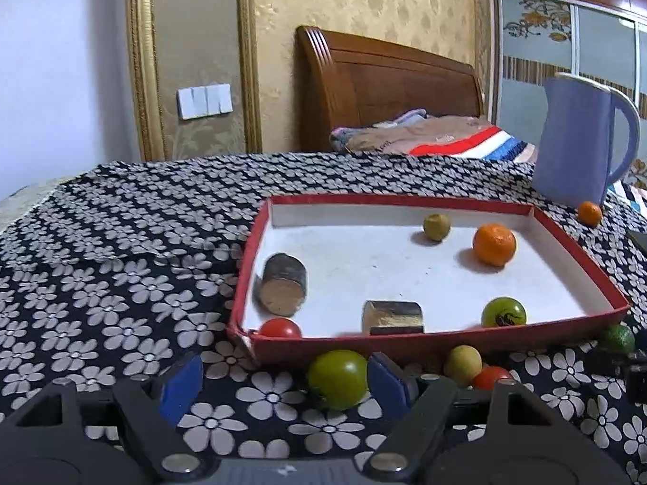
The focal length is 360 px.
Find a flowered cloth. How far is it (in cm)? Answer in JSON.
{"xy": [99, 290], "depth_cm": 29.6}
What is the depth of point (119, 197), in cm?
50.0
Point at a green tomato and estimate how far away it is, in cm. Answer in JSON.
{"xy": [338, 378], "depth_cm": 17.9}
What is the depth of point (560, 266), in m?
0.290
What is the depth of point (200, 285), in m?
0.294
